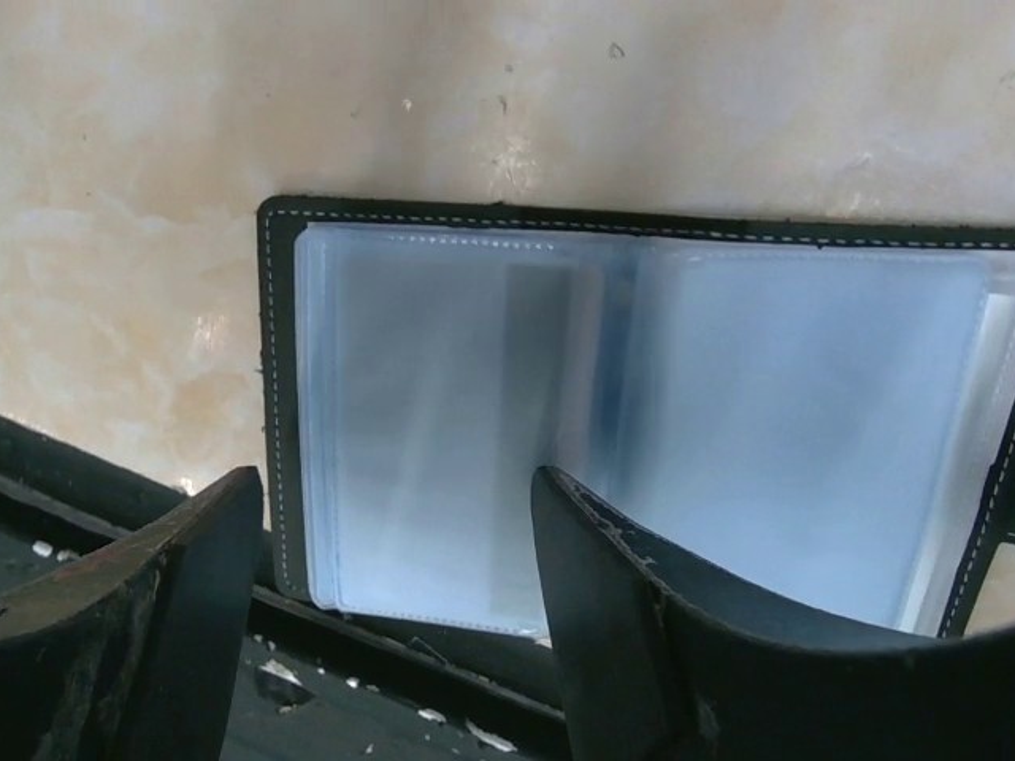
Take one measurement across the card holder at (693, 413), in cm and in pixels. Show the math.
Physical span ~ 14.2 cm
Edge pixels: (297, 419), (997, 450)
Span in the image = sqrt((997 - 297)**2 + (450 - 419)**2) = 701 px
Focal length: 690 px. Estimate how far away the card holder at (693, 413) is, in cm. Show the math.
Depth = focal length * physical span / span in the image = 690 * 14.2 / 701 = 14.0 cm
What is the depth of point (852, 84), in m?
0.121
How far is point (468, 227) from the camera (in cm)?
14.4
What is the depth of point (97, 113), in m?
0.157
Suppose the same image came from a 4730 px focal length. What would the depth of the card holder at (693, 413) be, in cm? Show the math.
Depth = focal length * physical span / span in the image = 4730 * 14.2 / 701 = 95.8 cm
